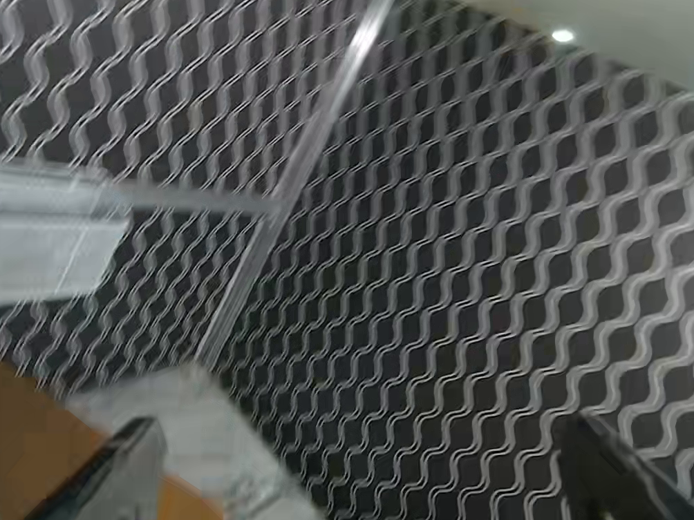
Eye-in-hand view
What margin of depth does the point at (213, 383) have over the point at (617, 388)? In centimeters, please.
47.5 cm.
Please report the distance between the lens and the point at (76, 110). In centimeters, please.
65.5 cm.
If I'm looking through this camera, how far away is the point at (99, 398)? In centimeters, please.
97.9 cm.
What distance separates the point at (604, 391) from the camera? In centimeters, please.
73.4 cm.
please estimate depth for the point at (138, 426)
In centimeters, please.
10.1 cm.
Tell me how far into the scene the point at (318, 224) sits, measured from the camera. In centimeters, please.
104.8 cm.
What's the distance between the point at (617, 388) and the point at (99, 398)? In centimeters, please.
92.9 cm.
